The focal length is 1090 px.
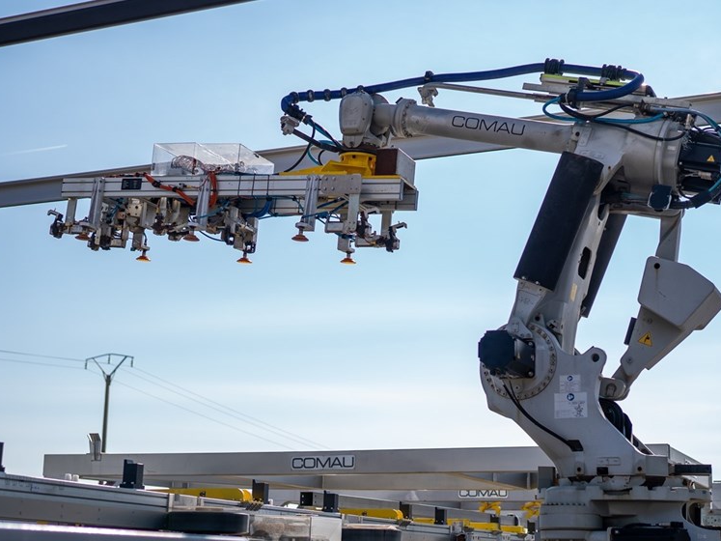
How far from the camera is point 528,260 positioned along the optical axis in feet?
27.6

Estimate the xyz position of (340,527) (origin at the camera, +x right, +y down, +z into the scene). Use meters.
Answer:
(-0.13, 1.67, 7.09)

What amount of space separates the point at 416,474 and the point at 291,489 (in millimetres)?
4019

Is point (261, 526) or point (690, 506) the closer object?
point (261, 526)

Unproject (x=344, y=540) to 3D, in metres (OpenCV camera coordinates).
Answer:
(-0.12, 1.95, 7.90)

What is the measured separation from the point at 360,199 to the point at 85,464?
10539 mm

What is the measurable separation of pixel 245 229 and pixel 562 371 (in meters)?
3.23

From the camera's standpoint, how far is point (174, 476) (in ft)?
57.3

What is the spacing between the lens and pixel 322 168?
935 centimetres

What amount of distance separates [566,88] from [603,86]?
31 cm

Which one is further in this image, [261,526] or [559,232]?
[559,232]

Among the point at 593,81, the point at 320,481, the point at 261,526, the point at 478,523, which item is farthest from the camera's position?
the point at 320,481

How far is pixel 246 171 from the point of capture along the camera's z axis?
31.9 ft

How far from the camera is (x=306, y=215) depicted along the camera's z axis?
909 cm

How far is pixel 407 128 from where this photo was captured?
375 inches

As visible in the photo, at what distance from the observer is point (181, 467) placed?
17.3 m

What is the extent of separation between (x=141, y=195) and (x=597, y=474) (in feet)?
15.0

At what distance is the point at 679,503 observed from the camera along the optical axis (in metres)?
7.90

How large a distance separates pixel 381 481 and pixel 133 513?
10.4 m

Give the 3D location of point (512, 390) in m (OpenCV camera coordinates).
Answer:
(1.17, 0.92, 8.40)

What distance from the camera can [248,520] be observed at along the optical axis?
6171 millimetres

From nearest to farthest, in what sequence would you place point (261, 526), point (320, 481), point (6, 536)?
point (6, 536) < point (261, 526) < point (320, 481)

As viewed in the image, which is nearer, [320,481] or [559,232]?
[559,232]
